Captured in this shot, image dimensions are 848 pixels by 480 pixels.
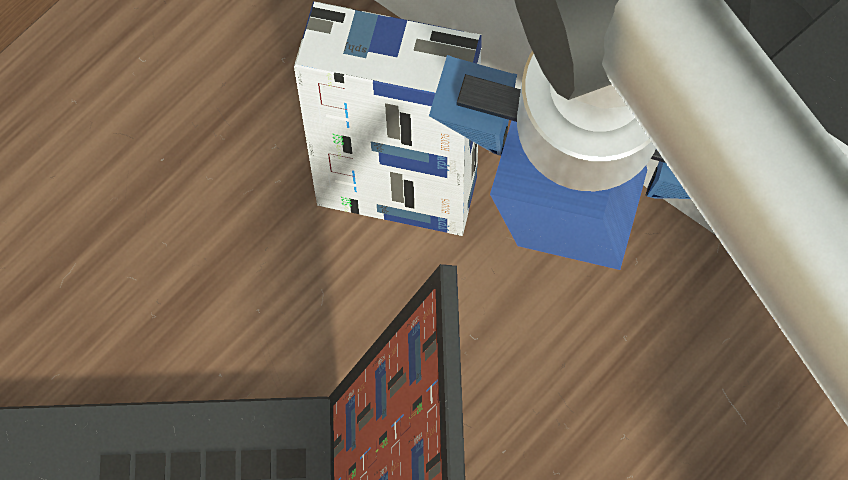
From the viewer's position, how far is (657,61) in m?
0.595

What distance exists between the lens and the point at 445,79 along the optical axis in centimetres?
81.9

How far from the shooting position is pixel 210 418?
0.990 m

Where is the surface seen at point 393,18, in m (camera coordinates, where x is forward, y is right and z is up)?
(0.903, -0.015, 0.110)

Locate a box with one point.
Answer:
(384,118)

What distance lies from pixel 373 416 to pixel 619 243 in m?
0.151

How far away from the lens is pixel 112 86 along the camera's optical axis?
1083mm

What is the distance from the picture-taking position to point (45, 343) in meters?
1.021

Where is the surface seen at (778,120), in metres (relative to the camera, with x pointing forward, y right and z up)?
(0.566, 0.110, 0.037)

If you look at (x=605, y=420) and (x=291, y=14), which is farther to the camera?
(x=291, y=14)

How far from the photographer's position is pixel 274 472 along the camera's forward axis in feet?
3.208

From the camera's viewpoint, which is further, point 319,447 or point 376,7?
point 376,7

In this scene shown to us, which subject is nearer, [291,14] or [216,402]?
[216,402]

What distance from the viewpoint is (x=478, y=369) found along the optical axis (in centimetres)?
101.2

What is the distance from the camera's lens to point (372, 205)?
1031 millimetres

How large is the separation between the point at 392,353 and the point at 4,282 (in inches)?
10.75

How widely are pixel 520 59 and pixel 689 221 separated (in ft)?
0.442

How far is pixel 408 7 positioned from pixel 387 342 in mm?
264
